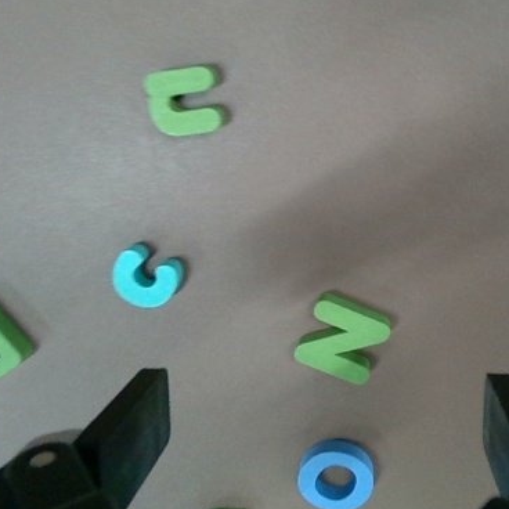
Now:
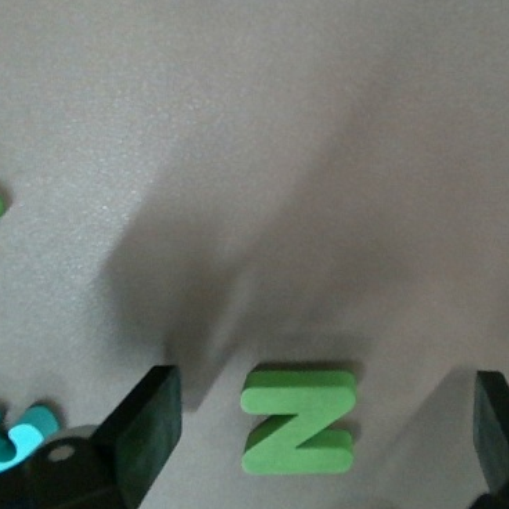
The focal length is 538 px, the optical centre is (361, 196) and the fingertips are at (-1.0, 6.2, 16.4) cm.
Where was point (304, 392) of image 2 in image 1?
[357, 317]
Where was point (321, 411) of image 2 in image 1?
[364, 335]
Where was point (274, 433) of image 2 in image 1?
[325, 338]
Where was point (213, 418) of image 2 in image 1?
[287, 314]
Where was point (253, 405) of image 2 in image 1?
[322, 314]
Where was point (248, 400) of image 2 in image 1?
[320, 309]
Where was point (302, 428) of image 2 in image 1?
[346, 342]
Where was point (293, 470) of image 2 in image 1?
[326, 369]
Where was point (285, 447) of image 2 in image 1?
[328, 351]
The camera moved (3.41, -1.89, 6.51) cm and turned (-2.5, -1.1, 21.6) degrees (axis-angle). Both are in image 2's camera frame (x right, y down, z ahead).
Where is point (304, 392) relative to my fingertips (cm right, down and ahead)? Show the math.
Same point in image 1: (357, 317)
Lens distortion: small
Without the rotation = (357, 317) rotated by (2.5, 1.1, -21.6) degrees = (407, 284)
Disparity in y = 284 - 392 = -108 px
Pixels from centre = 284 - 196 = 88 px
Depth = (focal length * move down - pixels from centre * move ahead) / disparity = (538 * (-1.89) - 88 * 6.51) / (-108) = (-1016.82 - 572.88) / (-108) = -1589.7 / (-108) = 14.7 cm
Right of the camera = (x - centre x) * depth / focal length = (304 - 361) * 14.7 / 538 = -1.6 cm
Down from the camera = (y - centre y) * depth / focal length = (392 - 196) * 14.7 / 538 = 5.4 cm
Offset = (right, down, depth) - fingertips = (-1.6, 5.4, 14.7) - (-1.0, 6.2, 16.4) = (-0.6, -0.8, -1.7) cm
Between the fingers? maybe
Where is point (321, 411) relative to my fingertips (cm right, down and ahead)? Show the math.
Same point in image 1: (364, 335)
Lens distortion: small
Without the rotation = (364, 335) rotated by (2.5, 1.1, -21.6) degrees = (420, 298)
Disparity in y = 298 - 411 = -113 px
Pixels from centre = 298 - 196 = 102 px
Depth = (focal length * move down - pixels from centre * move ahead) / disparity = (538 * (-1.89) - 102 * 6.51) / (-113) = (-1016.82 - 664.02) / (-113) = -1680.84 / (-113) = 14.9 cm
Right of the camera = (x - centre x) * depth / focal length = (321 - 361) * 14.9 / 538 = -1.1 cm
Down from the camera = (y - centre y) * depth / focal length = (411 - 196) * 14.9 / 538 = 6.0 cm
Offset = (right, down, depth) - fingertips = (-1.1, 6.0, 14.9) - (-1.0, 6.2, 16.4) = (-0.1, -0.2, -1.5) cm
Between the fingers? yes
